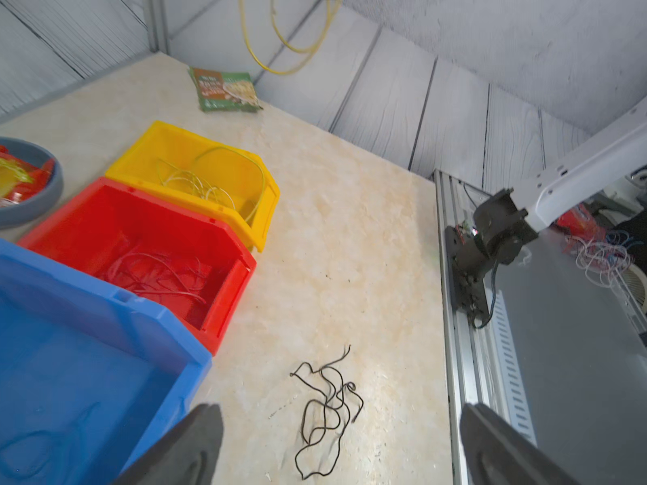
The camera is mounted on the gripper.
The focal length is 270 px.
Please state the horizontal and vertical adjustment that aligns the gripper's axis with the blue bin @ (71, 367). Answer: 24.4 cm to the left / 11.1 cm down.
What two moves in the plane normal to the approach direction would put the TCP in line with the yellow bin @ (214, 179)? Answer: 17.8 cm to the left / 0.1 cm up.
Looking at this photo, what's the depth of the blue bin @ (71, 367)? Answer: ~25.2 cm.
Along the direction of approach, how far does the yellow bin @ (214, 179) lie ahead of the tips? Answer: ~35.2 cm.
